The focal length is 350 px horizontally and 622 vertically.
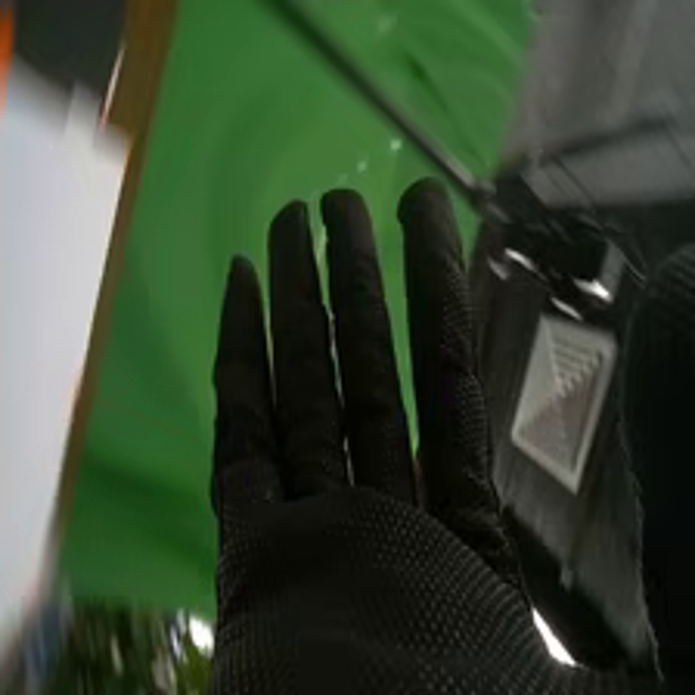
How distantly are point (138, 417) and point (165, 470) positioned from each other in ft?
0.50

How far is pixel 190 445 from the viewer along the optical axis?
4.536 feet

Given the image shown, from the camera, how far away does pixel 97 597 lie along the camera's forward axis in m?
1.27

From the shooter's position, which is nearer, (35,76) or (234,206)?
(35,76)

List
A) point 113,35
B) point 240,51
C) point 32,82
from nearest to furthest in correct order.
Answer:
point 32,82, point 113,35, point 240,51

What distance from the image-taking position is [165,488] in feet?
4.47

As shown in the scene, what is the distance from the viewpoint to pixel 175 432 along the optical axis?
1.36 m

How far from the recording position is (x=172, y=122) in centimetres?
120.1

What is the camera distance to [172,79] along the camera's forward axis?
1.19 m

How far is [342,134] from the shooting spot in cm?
136.8

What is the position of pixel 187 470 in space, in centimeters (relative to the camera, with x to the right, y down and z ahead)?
(-64.8, 27.9, 138.6)

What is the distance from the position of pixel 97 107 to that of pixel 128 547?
4.303 ft

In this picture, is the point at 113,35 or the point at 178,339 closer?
the point at 113,35

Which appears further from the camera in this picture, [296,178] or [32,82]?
[296,178]

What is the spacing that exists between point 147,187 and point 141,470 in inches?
23.43

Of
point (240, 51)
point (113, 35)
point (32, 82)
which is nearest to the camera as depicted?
point (32, 82)

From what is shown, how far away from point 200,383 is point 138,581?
48.3cm

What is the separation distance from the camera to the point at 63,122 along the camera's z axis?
0.26 metres

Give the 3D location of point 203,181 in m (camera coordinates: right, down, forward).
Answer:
(-0.530, -0.330, 1.253)

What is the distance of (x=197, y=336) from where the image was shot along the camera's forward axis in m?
1.34

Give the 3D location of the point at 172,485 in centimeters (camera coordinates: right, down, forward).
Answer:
(-70.2, 31.1, 137.0)

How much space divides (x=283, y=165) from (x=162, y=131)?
41.4 cm

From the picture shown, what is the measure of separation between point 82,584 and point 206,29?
3.923 feet
